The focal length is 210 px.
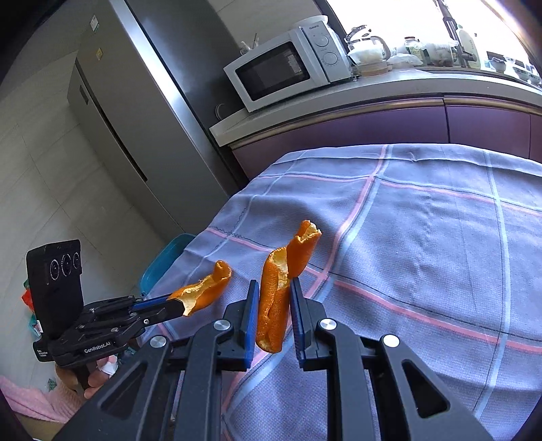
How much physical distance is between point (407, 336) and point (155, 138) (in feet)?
2.96

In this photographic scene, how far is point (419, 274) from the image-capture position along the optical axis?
132 millimetres

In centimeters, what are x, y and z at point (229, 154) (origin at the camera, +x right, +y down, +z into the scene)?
(-16.7, -31.3, 75.7)

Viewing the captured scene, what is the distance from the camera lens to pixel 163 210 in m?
1.08

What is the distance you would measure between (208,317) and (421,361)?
194mm

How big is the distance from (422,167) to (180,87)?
764mm

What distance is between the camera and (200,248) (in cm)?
30.2

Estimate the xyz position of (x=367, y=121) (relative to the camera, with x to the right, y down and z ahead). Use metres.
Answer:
(0.248, -0.297, 0.444)

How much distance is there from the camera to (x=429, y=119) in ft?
1.16

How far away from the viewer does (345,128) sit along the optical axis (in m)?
0.49

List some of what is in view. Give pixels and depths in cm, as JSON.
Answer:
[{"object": "tall fridge", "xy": [135, 112], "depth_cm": 58.8}]

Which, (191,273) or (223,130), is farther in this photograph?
(223,130)

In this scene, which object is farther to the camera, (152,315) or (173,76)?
(173,76)

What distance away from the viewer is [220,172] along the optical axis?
0.73m

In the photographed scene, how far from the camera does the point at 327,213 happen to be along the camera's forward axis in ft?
0.71

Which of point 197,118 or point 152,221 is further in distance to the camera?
point 152,221

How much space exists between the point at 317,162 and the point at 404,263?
234 millimetres

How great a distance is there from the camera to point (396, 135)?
0.43 meters
